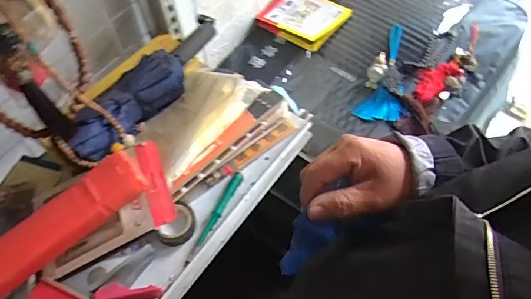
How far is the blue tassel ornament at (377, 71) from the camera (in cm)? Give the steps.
Endpoints: (395, 23), (394, 122)
Actual size ~ 22.2 cm
Size in the image = sqrt((395 - 394)**2 + (122 - 23)**2) = 99 px
Focal length ~ 430 px
Distance = focal length * actual size / size in the image = 430 * 22.2 / 99 = 96.4 cm
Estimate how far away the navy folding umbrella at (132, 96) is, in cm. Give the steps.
Endpoints: (71, 149), (215, 32)
Actual size ~ 29.1 cm
Size in the image = sqrt((215 - 71)**2 + (149 - 32)**2) = 186 px
Distance = focal length * actual size / size in the image = 430 * 29.1 / 186 = 67.3 cm
